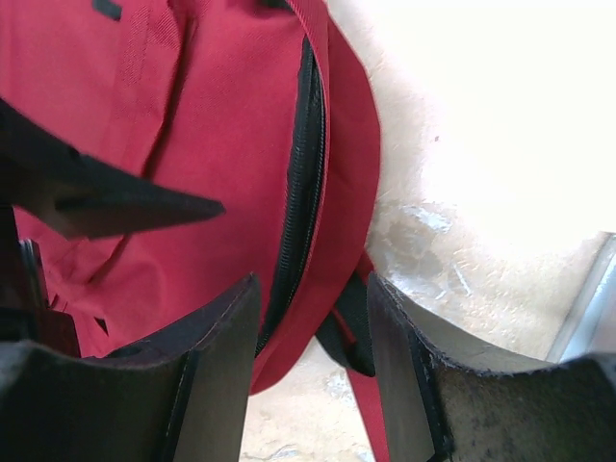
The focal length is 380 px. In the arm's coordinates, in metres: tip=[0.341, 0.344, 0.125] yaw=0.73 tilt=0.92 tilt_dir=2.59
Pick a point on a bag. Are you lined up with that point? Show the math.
Bag: pixel (236, 103)
Going straight down, the gripper lands at: (365, 265)
Error right in the picture ≈ -0.075 m
Error up in the picture ≈ 0.101 m
Picture right, in the arm's axes = (cos(yaw), sin(yaw)) = (cos(0.73), sin(0.73)) = (0.745, 0.667)
Picture up, in the arm's axes = (-sin(yaw), cos(yaw)) = (-0.667, 0.745)
Move = error right × picture right + error up × picture up = -0.075 × (0.745, 0.667) + 0.101 × (-0.667, 0.745) = (-0.123, 0.025) m
Goal = tip + move = (0.341, 0.344) + (-0.123, 0.025) = (0.218, 0.369) m
Distance to move = √((-0.123)² + 0.025²) = 0.126 m
Lined up (within 0.02 m)? 0.126 ≥ 0.02, so no
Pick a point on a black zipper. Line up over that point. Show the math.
Black zipper: pixel (304, 175)
Going straight down, the gripper lands at: (365, 265)
Error right in the picture ≈ -0.010 m
Error up in the picture ≈ 0.045 m
Picture right, in the arm's axes = (cos(yaw), sin(yaw)) = (cos(0.73), sin(0.73)) = (0.745, 0.667)
Picture up, in the arm's axes = (-sin(yaw), cos(yaw)) = (-0.667, 0.745)
Move = error right × picture right + error up × picture up = -0.010 × (0.745, 0.667) + 0.045 × (-0.667, 0.745) = (-0.037, 0.027) m
Goal = tip + move = (0.341, 0.344) + (-0.037, 0.027) = (0.304, 0.371) m
Distance to move = √((-0.037)² + 0.027²) = 0.046 m
Lined up already (within 0.02 m)? 0.046 ≥ 0.02, so no
